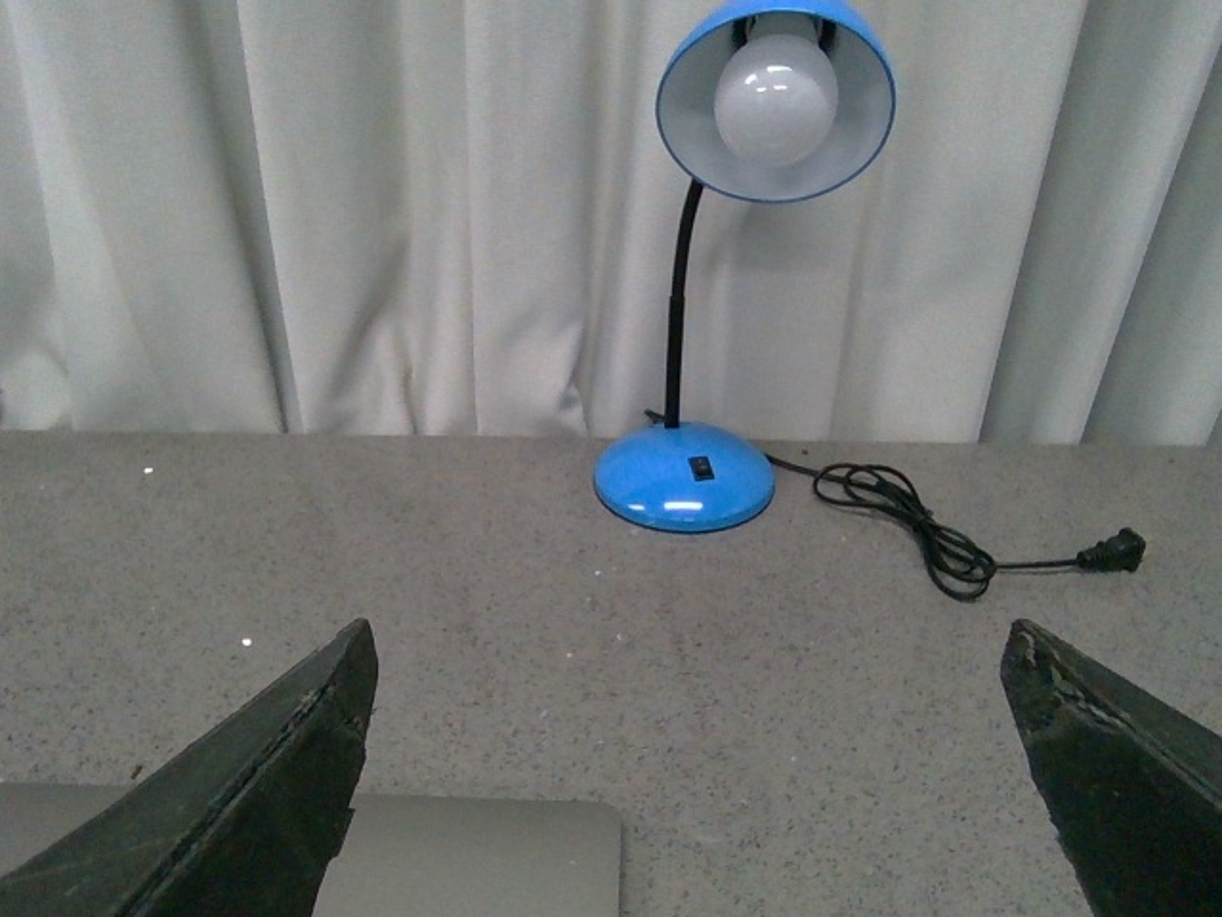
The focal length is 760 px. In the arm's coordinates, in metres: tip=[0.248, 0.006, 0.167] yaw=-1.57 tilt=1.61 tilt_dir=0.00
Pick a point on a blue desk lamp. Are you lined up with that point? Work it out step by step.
Blue desk lamp: pixel (778, 90)
Where the gripper would land if lowered straight down: below the picture
Offset right in the picture ~ 0.072 m
Offset up in the picture ~ 0.322 m
Picture right, in the arm's axes = (cos(yaw), sin(yaw)) = (cos(-1.57), sin(-1.57)) = (0.001, -1.000)
Picture up, in the arm's axes = (-sin(yaw), cos(yaw)) = (1.000, 0.001)
Move = offset right * picture right + offset up * picture up = 0.072 * (0.001, -1.000) + 0.322 * (1.000, 0.001) = (0.322, -0.072) m
Target = tip + move = (0.248, 0.006) + (0.322, -0.072) = (0.570, -0.066) m
Length of the move = sqrt(0.322**2 + (-0.072)**2) = 0.330 m
Lined up (within 0.02 m)? 0.330 >= 0.02, so no
